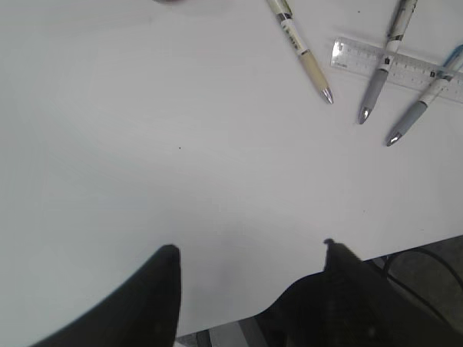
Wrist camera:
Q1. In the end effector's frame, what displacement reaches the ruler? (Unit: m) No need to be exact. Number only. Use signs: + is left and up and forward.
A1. -0.11, 0.04, 0.28

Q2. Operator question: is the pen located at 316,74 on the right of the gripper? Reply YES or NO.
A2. YES

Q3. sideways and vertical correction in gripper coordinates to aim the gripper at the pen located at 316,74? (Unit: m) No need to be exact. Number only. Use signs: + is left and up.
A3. -0.06, 0.03

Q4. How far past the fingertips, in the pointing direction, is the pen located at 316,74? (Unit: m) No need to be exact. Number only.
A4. 0.26

